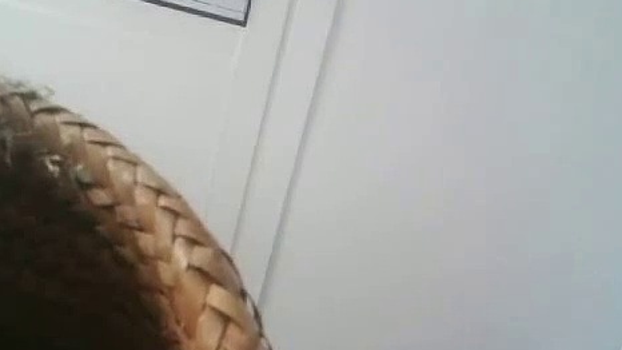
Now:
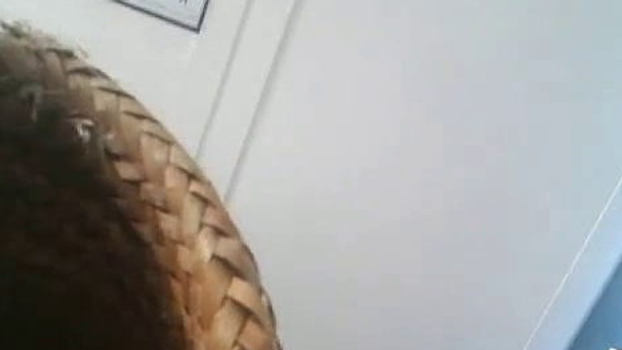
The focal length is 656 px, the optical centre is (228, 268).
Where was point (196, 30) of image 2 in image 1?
[243, 23]
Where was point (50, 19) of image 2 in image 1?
[95, 29]
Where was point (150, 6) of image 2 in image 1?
[193, 4]
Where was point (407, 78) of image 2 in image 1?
[475, 50]
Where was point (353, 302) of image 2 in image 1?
[431, 299]
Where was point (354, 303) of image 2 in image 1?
[432, 300]
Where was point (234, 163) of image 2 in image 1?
[292, 160]
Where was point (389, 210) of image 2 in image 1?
[464, 196]
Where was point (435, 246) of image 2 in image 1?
[520, 232]
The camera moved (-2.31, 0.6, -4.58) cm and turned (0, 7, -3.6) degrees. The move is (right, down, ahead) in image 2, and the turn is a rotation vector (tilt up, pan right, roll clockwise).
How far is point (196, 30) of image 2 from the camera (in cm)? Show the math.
Same point in image 1: (243, 23)
Lens distortion: small
With the camera's turn undone = (243, 23) rotated by (0, -7, 3.6) degrees = (178, 21)
Parallax in x = 178 − 196 = -18 px
Pixels from centre = 178 − 228 = -50 px
Depth = (focal length × move right − pixels from centre × move ahead) / parallax = (656 × (-2.31) − (-50) × (-4.58)) / (-18) = (-1515.36 − 229) / (-18) = -1744.36 / (-18) = 96.9 cm
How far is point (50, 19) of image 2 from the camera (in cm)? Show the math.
Same point in image 1: (95, 29)
Lens distortion: small
With the camera's turn undone = (95, 29) rotated by (0, -7, 3.6) degrees = (25, 11)
Parallax in x = 25 − 50 = -25 px
Pixels from centre = 25 − 228 = -203 px
Depth = (focal length × move right − pixels from centre × move ahead) / parallax = (656 × (-2.31) − (-203) × (-4.58)) / (-25) = (-1515.36 − 929.74) / (-25) = -2445.1 / (-25) = 97.8 cm
